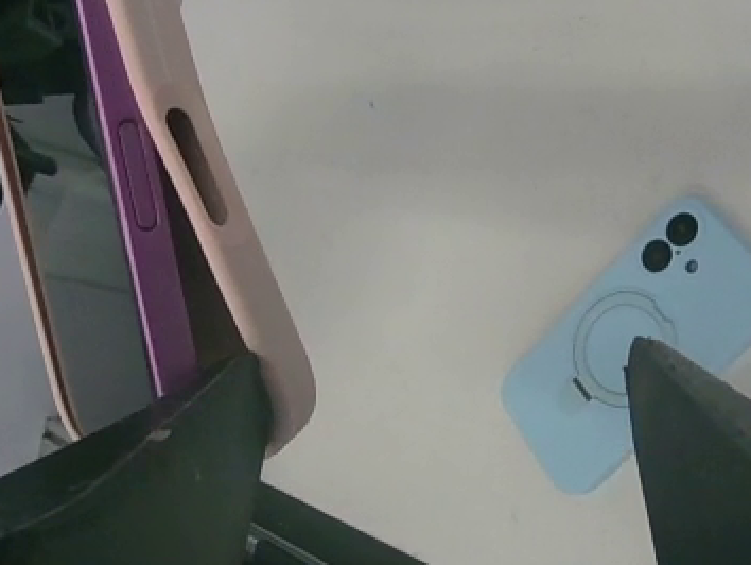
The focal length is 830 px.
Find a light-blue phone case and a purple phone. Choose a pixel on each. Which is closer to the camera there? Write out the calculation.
Light-blue phone case: at (713, 298), depth ≈ 37.7 cm
Purple phone: at (128, 153), depth ≈ 13.8 cm
Depths: 13.8 < 37.7
Answer: purple phone
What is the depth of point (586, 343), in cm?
41.7
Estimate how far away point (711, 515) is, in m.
0.103
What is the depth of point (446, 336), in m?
0.487
